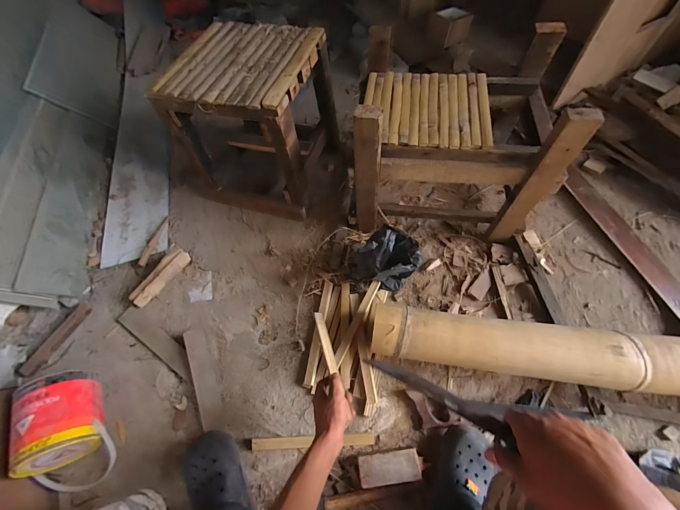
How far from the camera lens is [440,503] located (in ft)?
1.96

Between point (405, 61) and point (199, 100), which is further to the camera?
point (405, 61)

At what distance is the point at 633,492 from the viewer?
0.21 m

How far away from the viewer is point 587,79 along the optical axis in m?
1.06

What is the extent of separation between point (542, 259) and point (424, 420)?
55.5 centimetres

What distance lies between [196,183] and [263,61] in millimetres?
523

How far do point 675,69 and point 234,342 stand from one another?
5.880 feet

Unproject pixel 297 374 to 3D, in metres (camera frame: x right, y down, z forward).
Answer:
(-0.109, 0.303, 0.745)

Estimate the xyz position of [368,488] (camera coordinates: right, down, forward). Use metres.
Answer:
(0.061, 0.491, 0.615)

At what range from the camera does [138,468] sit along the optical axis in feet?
2.12

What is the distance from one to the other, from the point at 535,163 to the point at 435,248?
0.34 meters

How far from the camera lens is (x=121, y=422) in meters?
0.70

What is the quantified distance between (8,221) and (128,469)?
77.3cm

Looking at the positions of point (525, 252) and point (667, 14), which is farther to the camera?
point (667, 14)

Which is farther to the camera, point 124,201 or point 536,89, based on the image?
point 124,201

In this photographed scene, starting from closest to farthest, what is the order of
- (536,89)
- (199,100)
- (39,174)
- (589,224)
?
(199,100) → (536,89) → (589,224) → (39,174)

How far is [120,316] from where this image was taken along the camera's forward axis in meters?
0.85

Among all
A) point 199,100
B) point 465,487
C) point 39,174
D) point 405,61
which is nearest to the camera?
point 465,487

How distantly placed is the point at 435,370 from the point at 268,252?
0.59 m

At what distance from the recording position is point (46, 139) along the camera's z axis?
108.1 centimetres

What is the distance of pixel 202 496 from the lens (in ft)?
1.93

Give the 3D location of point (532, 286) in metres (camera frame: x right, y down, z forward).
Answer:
(0.518, 0.084, 0.786)

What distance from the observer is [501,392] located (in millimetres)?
711
